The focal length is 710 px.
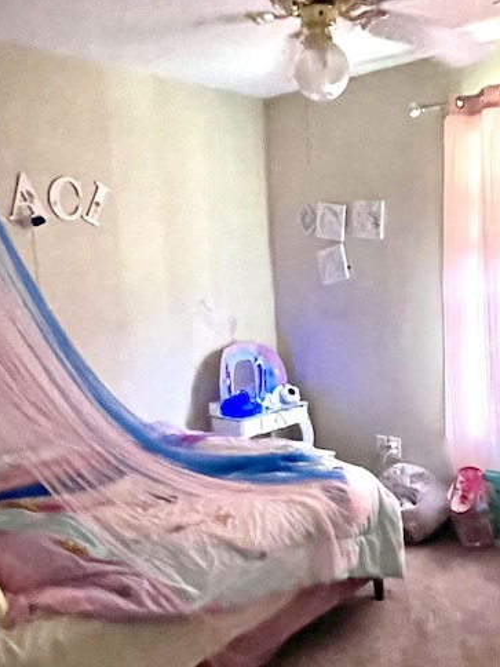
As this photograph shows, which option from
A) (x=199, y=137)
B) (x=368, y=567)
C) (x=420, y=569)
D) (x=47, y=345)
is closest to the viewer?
(x=47, y=345)

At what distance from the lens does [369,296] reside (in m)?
4.19

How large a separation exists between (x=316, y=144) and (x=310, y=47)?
7.38 ft

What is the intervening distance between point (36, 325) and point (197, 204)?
7.10 ft

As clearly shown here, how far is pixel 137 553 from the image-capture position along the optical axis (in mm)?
2274

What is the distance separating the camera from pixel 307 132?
4413 millimetres

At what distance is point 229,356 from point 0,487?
179 cm

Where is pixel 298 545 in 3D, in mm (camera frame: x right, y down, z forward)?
(175, 769, 2517)

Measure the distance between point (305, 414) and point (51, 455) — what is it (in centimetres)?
227

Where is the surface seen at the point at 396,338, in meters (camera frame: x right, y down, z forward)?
(0.86, 0.03, 4.10)

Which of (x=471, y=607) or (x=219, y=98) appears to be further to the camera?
(x=219, y=98)

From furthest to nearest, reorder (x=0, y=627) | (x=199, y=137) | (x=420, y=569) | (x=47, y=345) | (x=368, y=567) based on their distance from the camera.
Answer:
1. (x=199, y=137)
2. (x=420, y=569)
3. (x=368, y=567)
4. (x=47, y=345)
5. (x=0, y=627)

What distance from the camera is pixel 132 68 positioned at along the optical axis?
3935 mm

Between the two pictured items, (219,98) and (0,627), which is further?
(219,98)

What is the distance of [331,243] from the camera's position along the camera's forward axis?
4.34m

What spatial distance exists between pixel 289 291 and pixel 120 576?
9.10ft

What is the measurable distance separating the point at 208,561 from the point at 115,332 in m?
1.88

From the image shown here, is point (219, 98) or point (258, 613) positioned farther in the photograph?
point (219, 98)

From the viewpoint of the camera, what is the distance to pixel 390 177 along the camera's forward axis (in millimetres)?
4027

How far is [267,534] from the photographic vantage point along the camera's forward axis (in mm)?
2453

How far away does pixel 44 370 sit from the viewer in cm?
230

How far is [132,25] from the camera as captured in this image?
3268 millimetres

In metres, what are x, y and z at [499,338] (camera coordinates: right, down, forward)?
(1.27, 0.02, 3.50)
